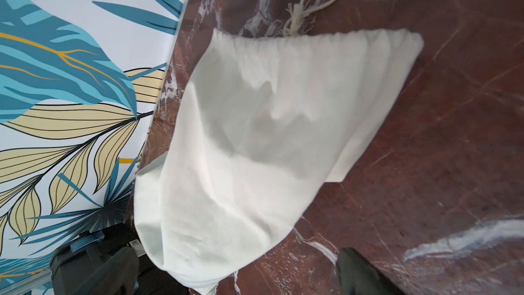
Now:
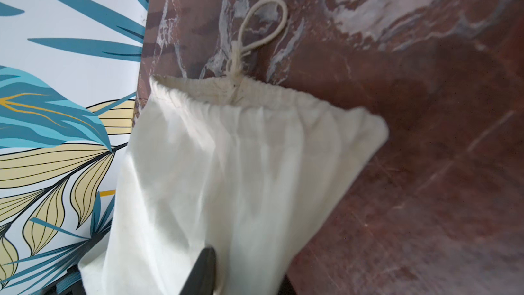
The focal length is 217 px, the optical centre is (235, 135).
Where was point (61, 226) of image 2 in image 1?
[81, 188]
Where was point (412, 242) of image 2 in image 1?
[396, 133]
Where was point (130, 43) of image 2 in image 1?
[169, 17]
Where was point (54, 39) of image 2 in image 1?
[112, 5]
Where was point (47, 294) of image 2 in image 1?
[62, 252]
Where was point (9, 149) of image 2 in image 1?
[57, 101]
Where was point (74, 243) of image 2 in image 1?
[88, 209]
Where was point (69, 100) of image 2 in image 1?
[112, 62]
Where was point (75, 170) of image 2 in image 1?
[104, 131]
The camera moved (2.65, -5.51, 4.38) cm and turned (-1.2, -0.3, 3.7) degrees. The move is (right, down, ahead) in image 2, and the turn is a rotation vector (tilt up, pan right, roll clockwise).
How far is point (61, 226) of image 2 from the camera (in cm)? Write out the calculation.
Match in image 1: (81, 188)
Lens distortion: small, but non-square pixels can throw off triangulation
Depth by eye: about 46.8 cm
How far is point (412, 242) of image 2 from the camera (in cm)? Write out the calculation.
Match in image 1: (396, 133)
Lens distortion: small, but non-square pixels can throw off triangulation
Depth by eye: about 9.6 cm
